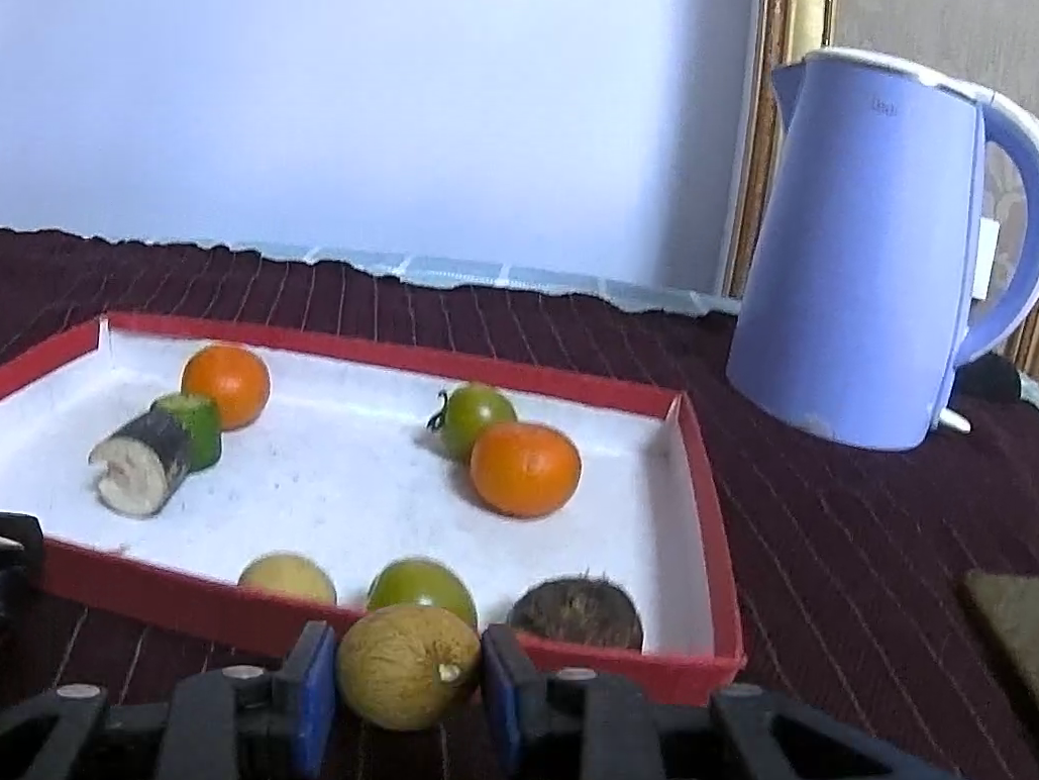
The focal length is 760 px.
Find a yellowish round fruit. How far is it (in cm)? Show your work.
Location: (407, 661)
Endpoints: (408, 604), (408, 730)
Span in pixels = 730 − 604 = 126 px
Physical span ≈ 2.3 cm
Depth = focal length × physical span ÷ span in pixels = 760 × 2.3 ÷ 126 = 13.9 cm
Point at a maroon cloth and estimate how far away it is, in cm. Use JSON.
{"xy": [849, 547], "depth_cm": 30.0}
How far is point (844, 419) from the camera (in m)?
0.40
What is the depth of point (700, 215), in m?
0.82
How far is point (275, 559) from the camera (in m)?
0.23
